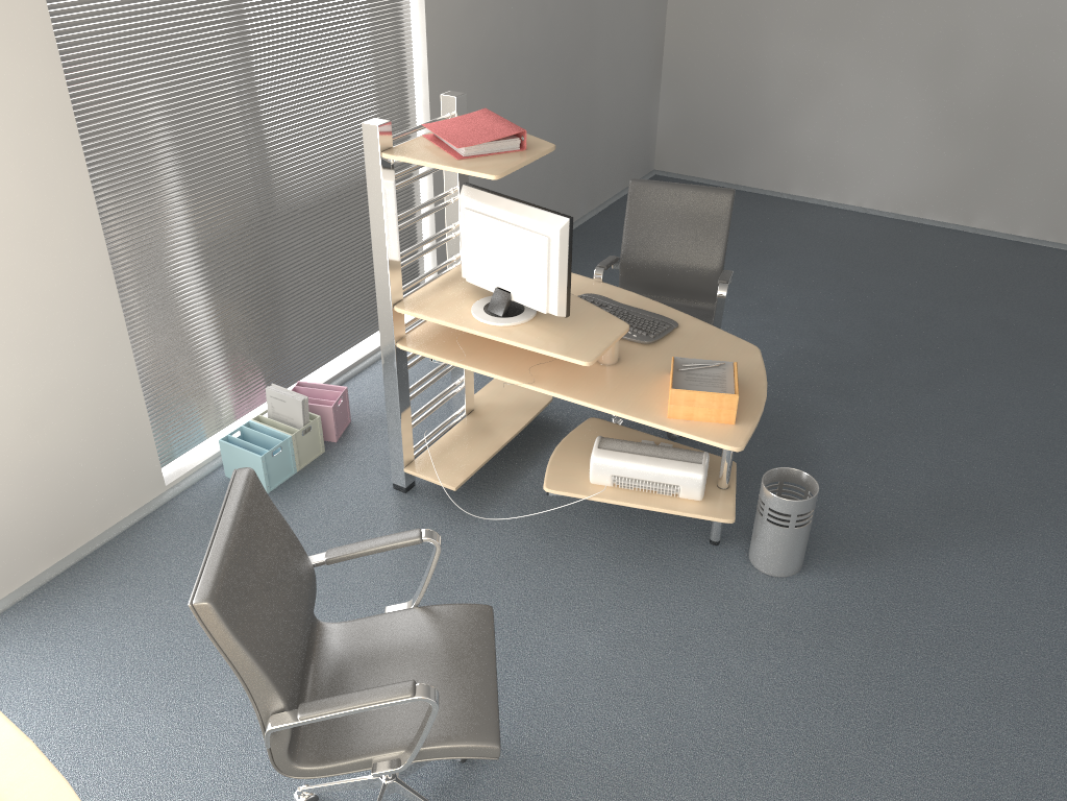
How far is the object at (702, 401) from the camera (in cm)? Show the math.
Opposite edges: (668, 398), (738, 398)
Actual size ~ 24.6 cm
Apparent size = 738 - 668 = 70 px
Focal length ~ 920 px
Distance = focal length * actual size / apparent size = 920 * 24.6 / 70 = 323.3 cm
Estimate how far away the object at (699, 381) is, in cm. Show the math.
Opposite edges: (668, 390), (738, 390)
Actual size ~ 24.2 cm
Apparent size = 738 - 668 = 70 px
Distance = focal length * actual size / apparent size = 920 * 24.2 / 70 = 318.1 cm
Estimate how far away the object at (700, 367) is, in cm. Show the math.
Opposite edges: (679, 368), (723, 365)
Actual size ~ 15.9 cm
Apparent size = sqrt((723 - 679)**2 + (368 - 365)**2) = 44 px
Distance = focal length * actual size / apparent size = 920 * 15.9 / 44 = 332.5 cm
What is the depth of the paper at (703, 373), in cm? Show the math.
Opposite edges: (671, 373), (734, 378)
Actual size ~ 22.0 cm
Apparent size = sqrt((734 - 671)**2 + (378 - 373)**2) = 63 px
Distance = focal length * actual size / apparent size = 920 * 22.0 / 63 = 321.3 cm
